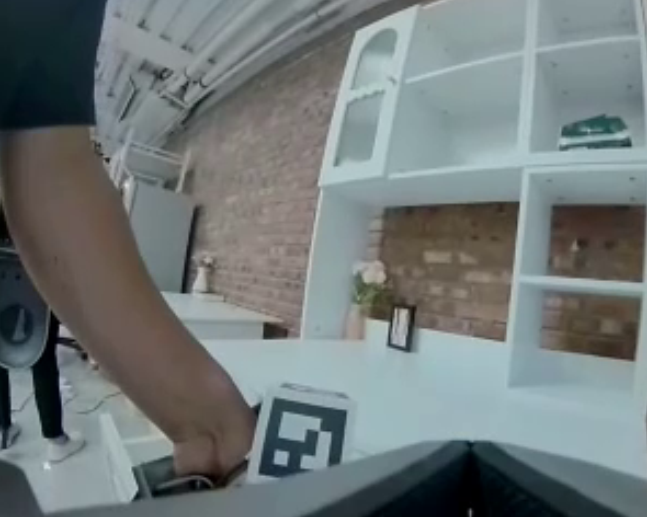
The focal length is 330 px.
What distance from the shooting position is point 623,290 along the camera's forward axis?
1.454ft

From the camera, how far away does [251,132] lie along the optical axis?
268.6cm

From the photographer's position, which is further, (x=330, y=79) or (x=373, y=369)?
(x=330, y=79)

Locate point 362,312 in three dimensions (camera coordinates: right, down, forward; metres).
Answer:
(0.146, 0.208, 1.298)

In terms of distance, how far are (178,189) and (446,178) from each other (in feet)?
11.243

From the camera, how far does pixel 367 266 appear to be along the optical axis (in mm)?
1258

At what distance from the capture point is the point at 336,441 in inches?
7.85

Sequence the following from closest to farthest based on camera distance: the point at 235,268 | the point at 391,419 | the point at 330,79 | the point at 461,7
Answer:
the point at 391,419 → the point at 461,7 → the point at 330,79 → the point at 235,268

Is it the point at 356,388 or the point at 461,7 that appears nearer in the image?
the point at 356,388

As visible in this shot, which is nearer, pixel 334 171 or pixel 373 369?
pixel 373 369

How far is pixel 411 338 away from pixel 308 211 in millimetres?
1002

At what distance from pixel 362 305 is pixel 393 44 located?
0.988 m

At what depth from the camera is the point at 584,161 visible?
1.737 feet

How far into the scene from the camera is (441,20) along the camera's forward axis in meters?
1.032

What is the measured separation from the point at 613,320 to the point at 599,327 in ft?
0.145

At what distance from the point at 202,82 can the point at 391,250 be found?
2932 millimetres

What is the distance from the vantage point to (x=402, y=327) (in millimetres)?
1134

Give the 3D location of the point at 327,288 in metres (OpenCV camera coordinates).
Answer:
(0.014, 0.108, 1.262)

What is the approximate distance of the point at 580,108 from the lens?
0.751 m

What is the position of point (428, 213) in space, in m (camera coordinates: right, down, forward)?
(0.395, -0.179, 1.244)

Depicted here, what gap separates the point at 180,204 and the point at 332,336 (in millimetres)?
2354

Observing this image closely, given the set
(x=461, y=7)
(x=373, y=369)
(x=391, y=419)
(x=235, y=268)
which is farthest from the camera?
(x=235, y=268)

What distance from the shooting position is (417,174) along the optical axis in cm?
90.9
